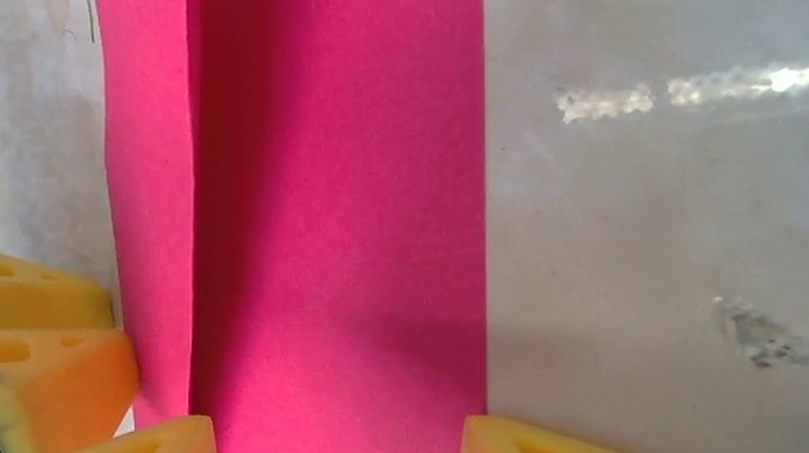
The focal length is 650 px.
Work out how far the gripper fingertips are from the pink paper at x=341, y=306. (Unit: cm) Use a full sentence.
=> Measured at the fingertips, my distance to the pink paper at x=341, y=306 is 2.2 cm.
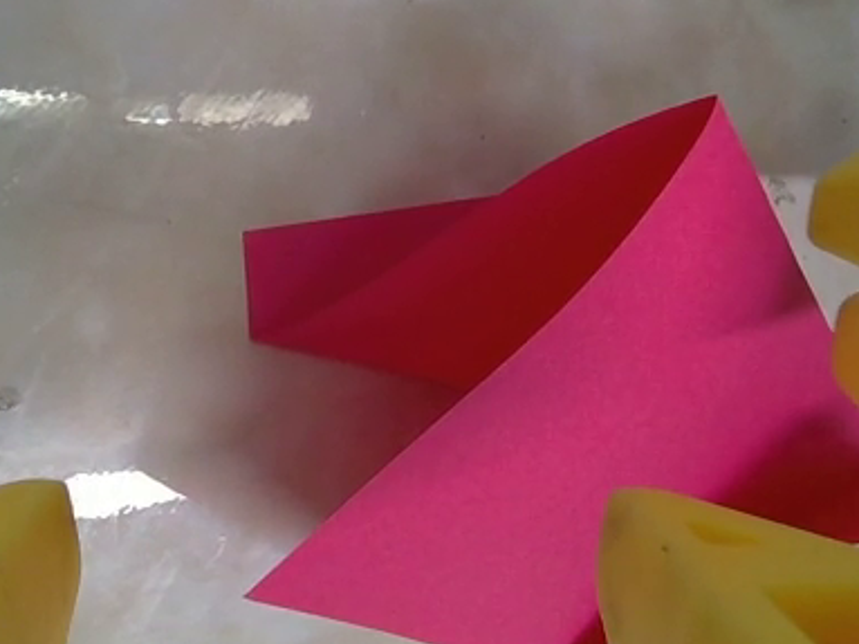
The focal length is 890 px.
Work out how far the gripper fingertips are from the paper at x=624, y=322. (Unit: cm) Use a full sentence.
=> Measured at the fingertips, my distance to the paper is 7.8 cm.
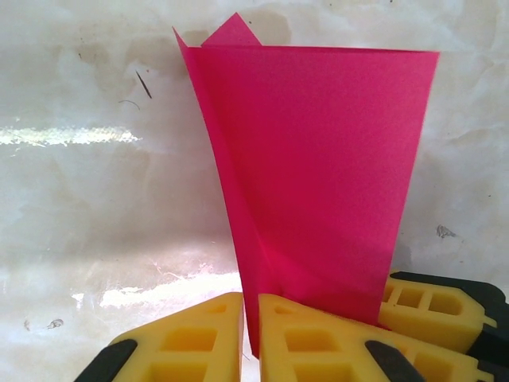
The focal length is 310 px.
Work out how far the gripper fingertips are from the thin scratch at x=145, y=87. (Unit: cm) Use a full sentence.
=> Measured at the fingertips, my distance to the thin scratch at x=145, y=87 is 8.3 cm.
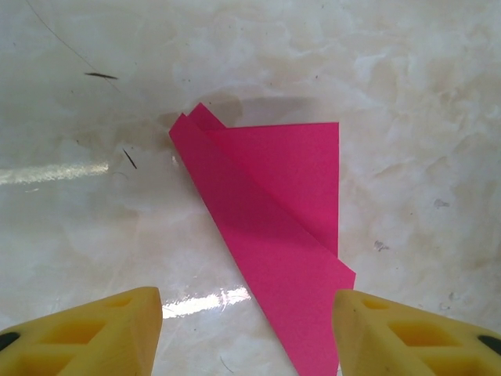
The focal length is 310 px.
Work out how far the gripper fingertips are from the paper at x=264, y=180. (Unit: cm) Use a full sentence.
=> Measured at the fingertips, my distance to the paper at x=264, y=180 is 5.7 cm.
